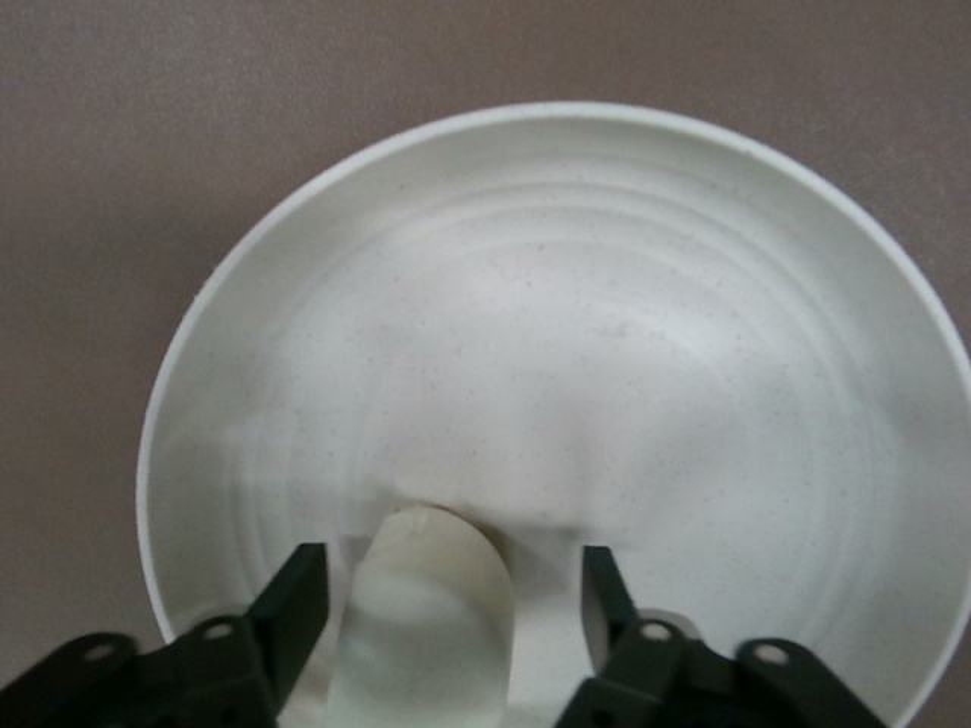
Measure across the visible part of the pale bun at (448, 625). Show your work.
Actual size ≈ 3.8 cm
Edges: (344, 611), (511, 634)
Apparent size = √((511 − 344)² + (634 − 611)²) = 169 px
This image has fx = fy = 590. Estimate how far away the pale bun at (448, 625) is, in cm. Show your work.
Distance = focal length × actual size / apparent size = 590 × 3.8 / 169 = 13.3 cm
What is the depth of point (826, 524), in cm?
15.2
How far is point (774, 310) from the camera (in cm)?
14.0
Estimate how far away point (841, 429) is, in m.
0.146
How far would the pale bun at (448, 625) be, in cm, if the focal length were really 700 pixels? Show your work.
Distance = focal length × actual size / apparent size = 700 × 3.8 / 169 = 15.7 cm
